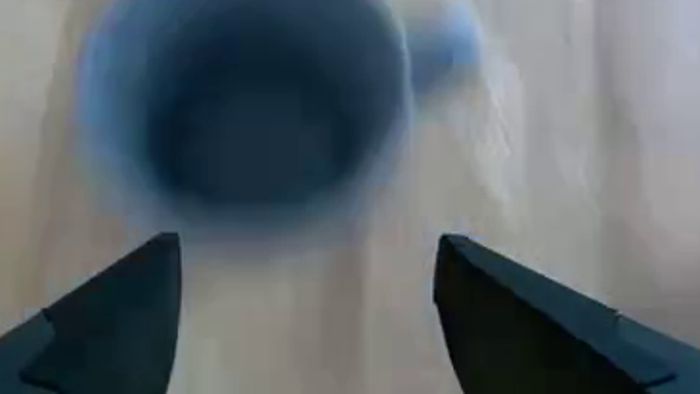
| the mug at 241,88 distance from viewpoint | 9.4 inches. |
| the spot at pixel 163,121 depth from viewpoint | 9.2 inches. |
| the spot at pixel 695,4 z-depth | 10.3 inches. |
